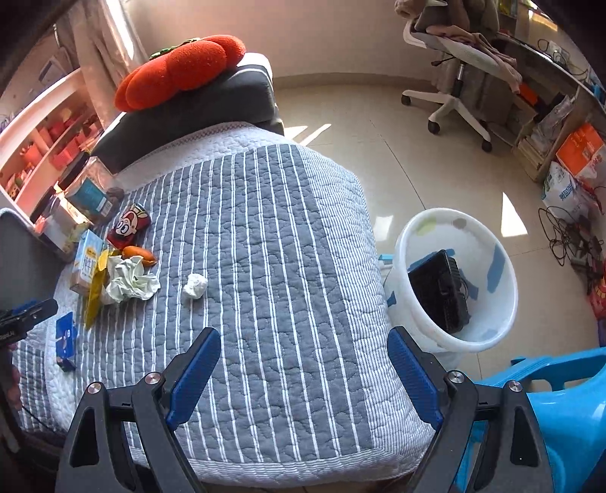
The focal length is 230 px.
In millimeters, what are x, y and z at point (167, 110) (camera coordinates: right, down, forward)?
(-330, -377, 400)

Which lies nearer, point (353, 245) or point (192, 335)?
point (192, 335)

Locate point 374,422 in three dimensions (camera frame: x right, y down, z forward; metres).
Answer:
(0.072, 0.161, 0.196)

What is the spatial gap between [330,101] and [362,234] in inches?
43.93

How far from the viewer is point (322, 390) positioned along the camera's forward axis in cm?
21.8

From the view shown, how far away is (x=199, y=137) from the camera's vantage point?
1.485ft

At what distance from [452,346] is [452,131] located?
121.3 cm

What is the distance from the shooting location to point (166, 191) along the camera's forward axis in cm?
37.3

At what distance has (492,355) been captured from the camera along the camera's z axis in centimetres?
43.5

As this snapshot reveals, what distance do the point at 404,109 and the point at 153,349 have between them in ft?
4.690

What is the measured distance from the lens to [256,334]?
0.253 m

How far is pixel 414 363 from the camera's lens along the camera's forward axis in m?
0.079

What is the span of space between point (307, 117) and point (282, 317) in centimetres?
103.2

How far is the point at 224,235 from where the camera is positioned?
0.320m

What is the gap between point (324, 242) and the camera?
0.983 feet

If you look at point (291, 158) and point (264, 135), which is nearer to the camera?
point (291, 158)

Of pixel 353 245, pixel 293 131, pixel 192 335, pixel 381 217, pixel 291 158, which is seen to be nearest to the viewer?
pixel 192 335

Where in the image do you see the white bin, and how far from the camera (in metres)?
[454,284], 0.260 metres
